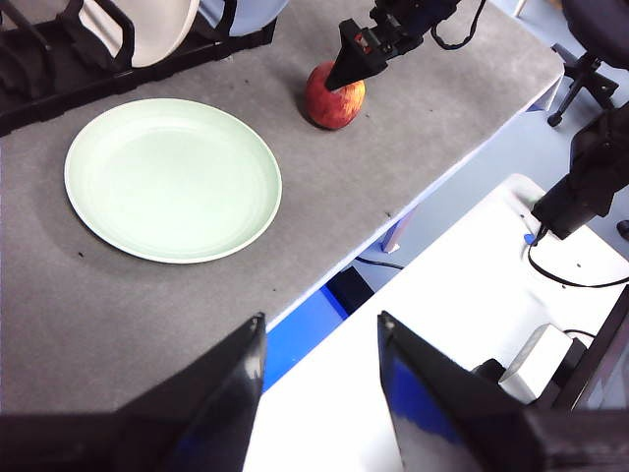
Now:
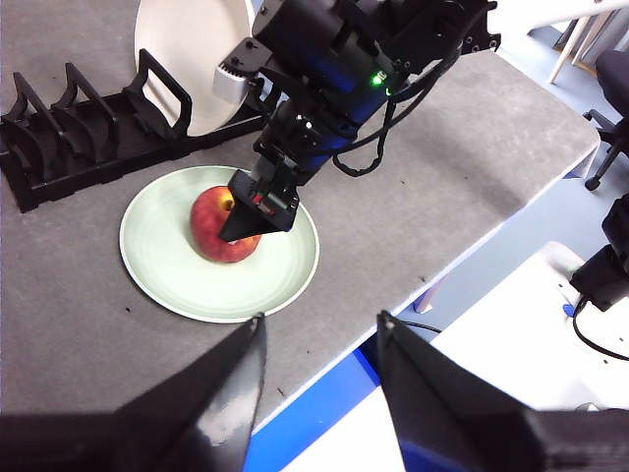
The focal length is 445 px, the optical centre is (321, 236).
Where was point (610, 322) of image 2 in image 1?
[568, 249]
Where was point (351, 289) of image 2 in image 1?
[316, 226]
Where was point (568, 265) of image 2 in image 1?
[530, 195]
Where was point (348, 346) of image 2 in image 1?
[315, 283]
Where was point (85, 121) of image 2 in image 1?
[15, 52]
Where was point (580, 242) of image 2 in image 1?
[540, 178]
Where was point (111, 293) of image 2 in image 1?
[61, 238]
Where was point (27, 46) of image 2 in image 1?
out of view
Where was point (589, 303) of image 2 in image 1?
[549, 232]
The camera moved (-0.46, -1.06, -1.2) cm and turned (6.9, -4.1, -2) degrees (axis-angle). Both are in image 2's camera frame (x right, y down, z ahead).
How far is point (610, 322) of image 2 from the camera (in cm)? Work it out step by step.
In image 1: (568, 249)
Lens distortion: small
With the camera's turn undone = (568, 249) rotated by (-6.9, 4.1, 2) degrees = (613, 315)
Shift in y = 315 - 322 = -7 px, too small to triangulate
Depth by eye: about 55.8 cm
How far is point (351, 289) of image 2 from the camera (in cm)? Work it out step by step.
In image 1: (316, 226)
Lens distortion: small
With the camera's turn undone = (316, 226) rotated by (-6.9, 4.1, 2) degrees = (347, 280)
Shift in y = 280 - 289 = -9 px, too small to triangulate
Depth by eye: about 49.2 cm
